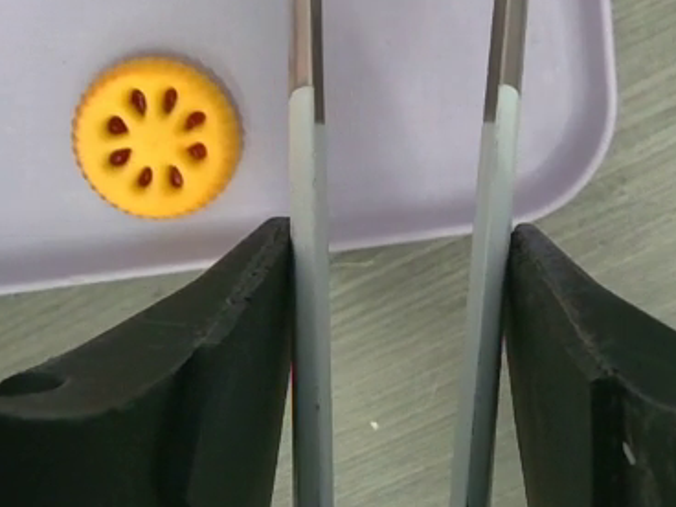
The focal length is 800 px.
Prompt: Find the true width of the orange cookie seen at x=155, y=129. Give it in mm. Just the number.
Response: 45

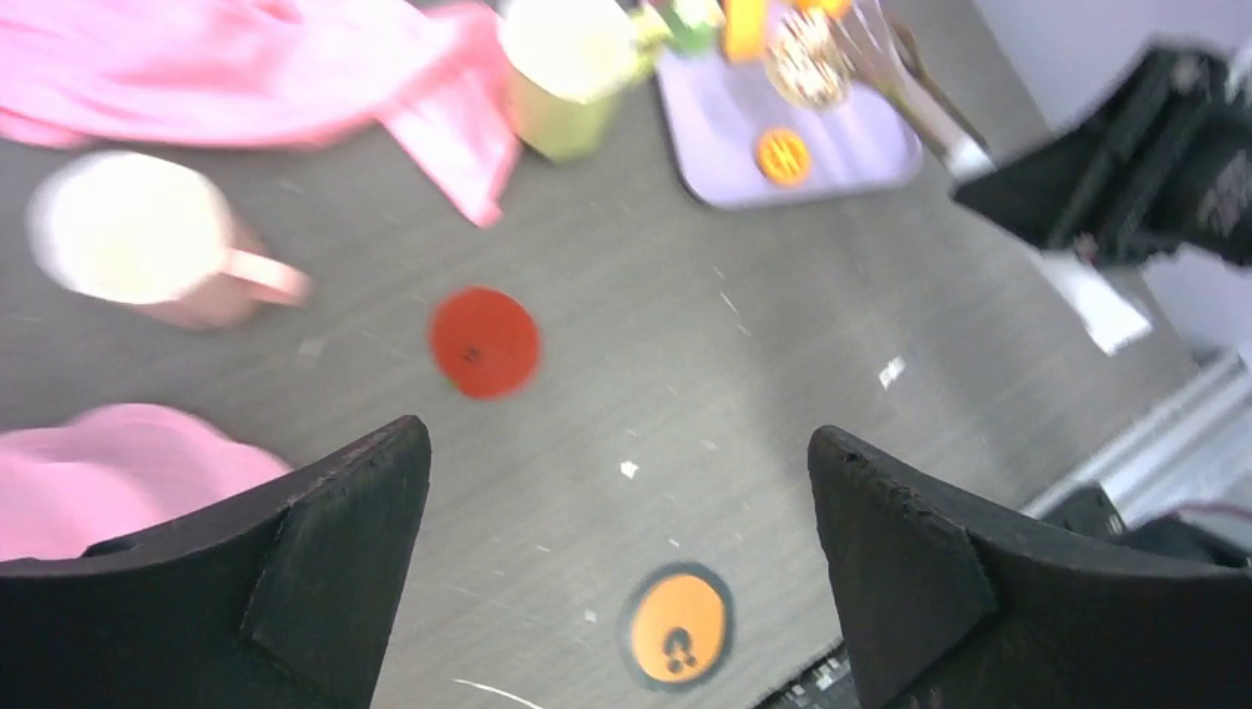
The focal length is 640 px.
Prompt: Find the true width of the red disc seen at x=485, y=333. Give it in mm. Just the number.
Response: 84

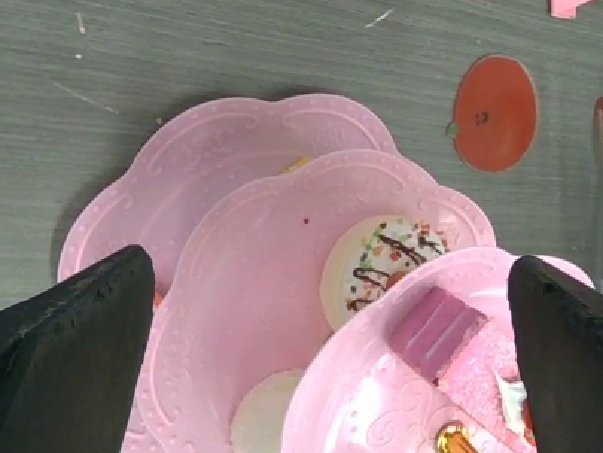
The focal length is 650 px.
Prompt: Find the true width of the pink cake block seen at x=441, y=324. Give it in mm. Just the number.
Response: 21

